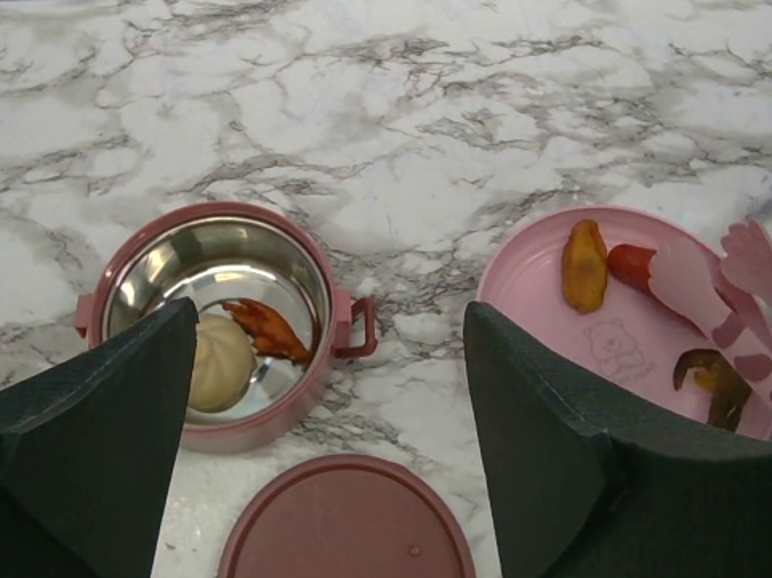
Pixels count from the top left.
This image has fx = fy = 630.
The TCP must translate sideways to align with the pink plate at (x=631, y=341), by 8 inches to the right.
The distance from the fingertips to the maroon disc lid is 11 inches.
Along the gripper's pointing direction, the pink plate lies ahead of the fingertips by 6 inches.
